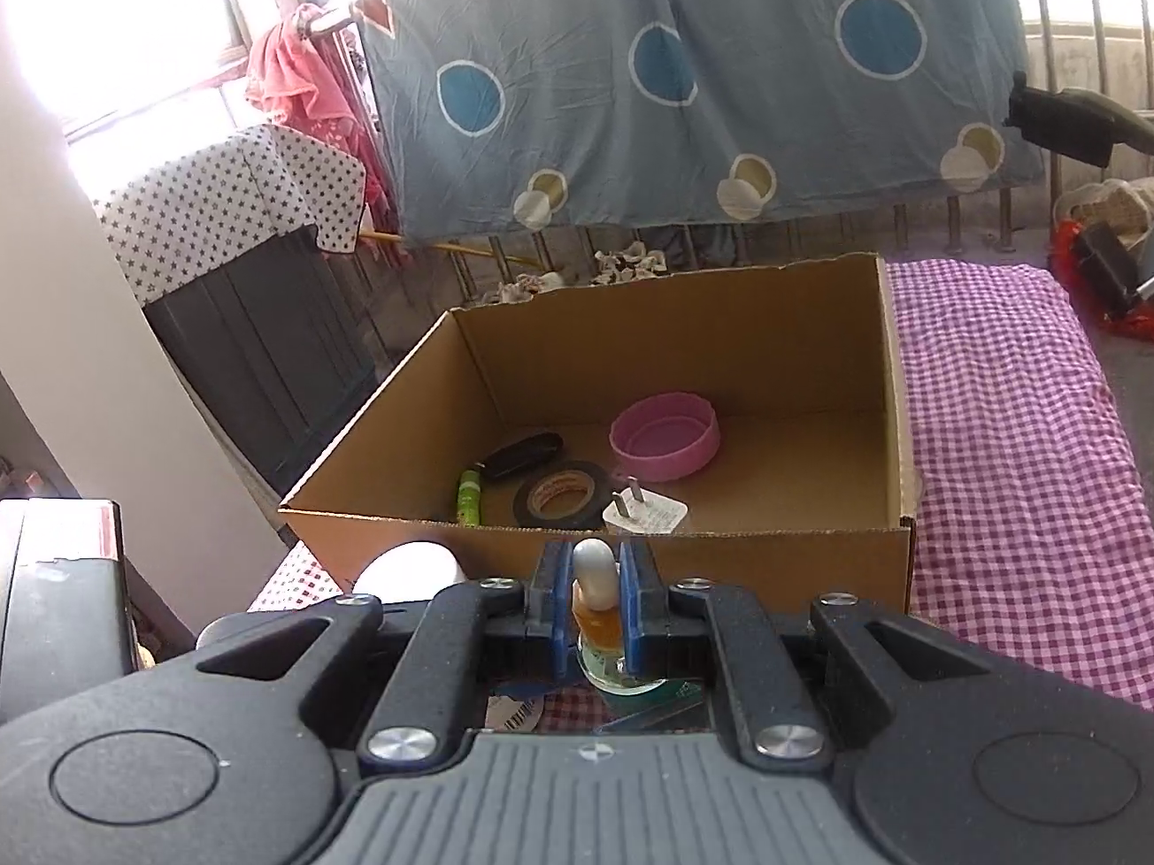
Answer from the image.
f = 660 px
### If the cloth at pixel (1036, 544) stays put, which way does the pink bowl at pixel (678, 424) go to reach it, right or left? Format: JSON
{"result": "right"}

### In terms of the image's left and right, which way does the cloth at pixel (1036, 544) go to reach the box at pixel (805, 501)? Format: JSON
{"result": "left"}

### The tape roll: which way does the box at pixel (805, 501) have to move to get there, right or left? Format: JSON
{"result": "left"}

### Which is it for the cloth at pixel (1036, 544) to reach the tape roll: farther from the camera, or closer to it? Format: JSON
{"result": "farther"}

### Is the width of the pink bowl at pixel (678, 424) too great for fingers that open to 3 cm? Format: JSON
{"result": true}

### Suppose the cloth at pixel (1036, 544) doesn't move. Would the pink bowl at pixel (678, 424) have to travel farther from the camera or closer to the camera to reach it? Format: JSON
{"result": "closer"}

